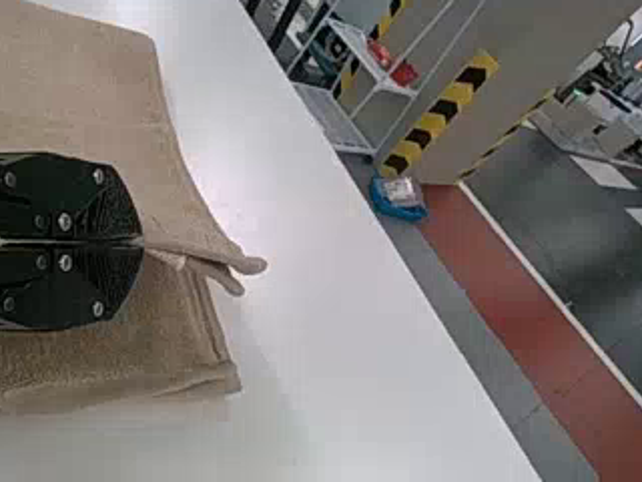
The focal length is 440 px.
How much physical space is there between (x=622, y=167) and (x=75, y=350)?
9597mm

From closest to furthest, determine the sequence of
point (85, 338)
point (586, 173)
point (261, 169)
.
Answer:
point (85, 338), point (261, 169), point (586, 173)

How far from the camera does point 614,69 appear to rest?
29.296 feet

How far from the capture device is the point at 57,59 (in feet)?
1.27

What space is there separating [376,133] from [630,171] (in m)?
7.82

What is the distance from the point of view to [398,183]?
2300 mm

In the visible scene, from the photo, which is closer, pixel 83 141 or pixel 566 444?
pixel 83 141

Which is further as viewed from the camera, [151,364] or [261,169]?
[261,169]

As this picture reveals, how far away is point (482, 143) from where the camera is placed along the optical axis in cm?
274.0

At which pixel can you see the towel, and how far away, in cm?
(57, 69), 38.0 cm

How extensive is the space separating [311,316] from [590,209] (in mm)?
5325

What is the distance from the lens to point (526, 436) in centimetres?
177.8

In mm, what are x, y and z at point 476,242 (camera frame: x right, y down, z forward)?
(935, 6, 2721)

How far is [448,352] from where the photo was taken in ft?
1.43

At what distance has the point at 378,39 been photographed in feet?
8.16

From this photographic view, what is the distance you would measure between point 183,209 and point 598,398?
2.59 meters

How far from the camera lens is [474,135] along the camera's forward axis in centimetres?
259.8

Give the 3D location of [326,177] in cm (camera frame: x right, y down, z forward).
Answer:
(0.5, -7.7, 53.0)
